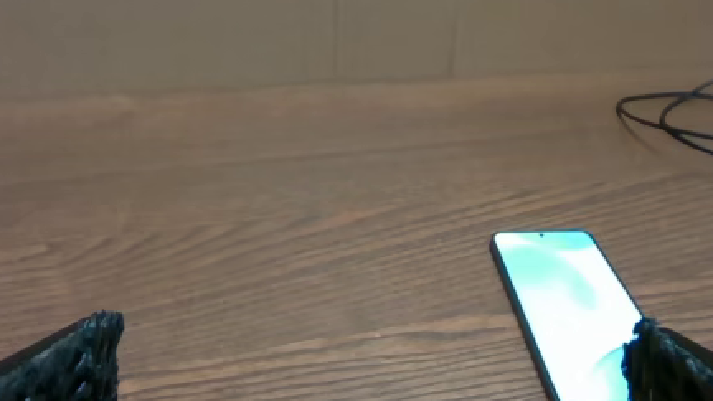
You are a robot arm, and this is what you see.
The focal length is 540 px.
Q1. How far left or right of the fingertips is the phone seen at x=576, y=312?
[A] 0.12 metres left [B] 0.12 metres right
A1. B

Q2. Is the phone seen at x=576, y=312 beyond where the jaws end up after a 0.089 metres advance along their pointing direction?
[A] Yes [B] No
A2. A

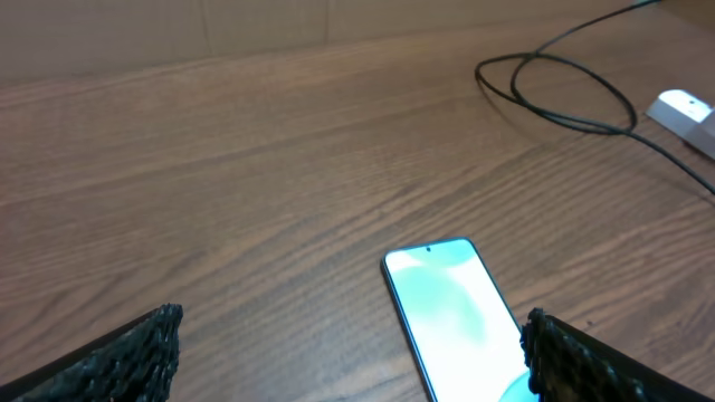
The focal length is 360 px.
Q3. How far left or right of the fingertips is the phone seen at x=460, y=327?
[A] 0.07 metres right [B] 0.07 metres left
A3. A

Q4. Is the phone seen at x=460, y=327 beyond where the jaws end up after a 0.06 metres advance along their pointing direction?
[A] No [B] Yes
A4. B

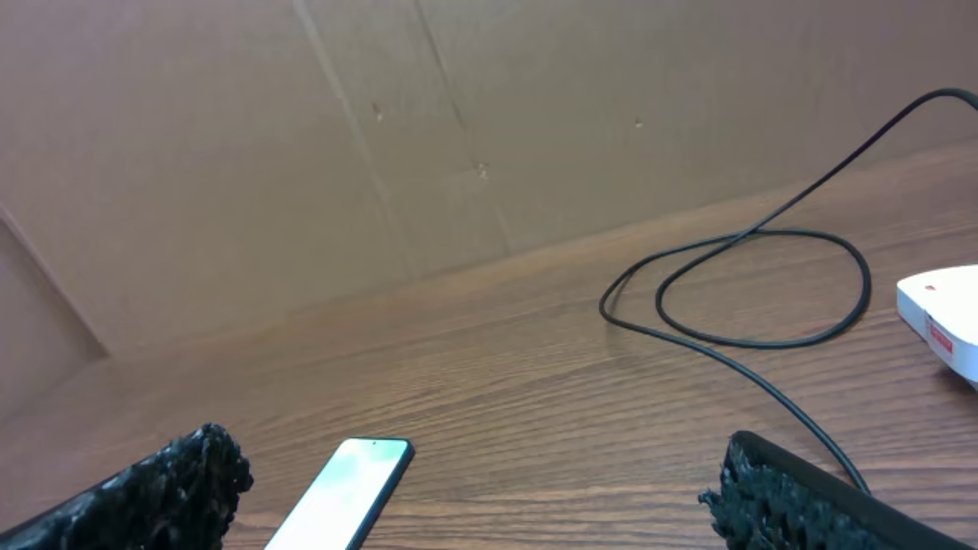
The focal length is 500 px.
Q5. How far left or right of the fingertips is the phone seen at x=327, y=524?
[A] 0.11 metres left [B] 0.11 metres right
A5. A

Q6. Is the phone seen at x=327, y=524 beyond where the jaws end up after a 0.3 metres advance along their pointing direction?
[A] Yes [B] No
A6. B

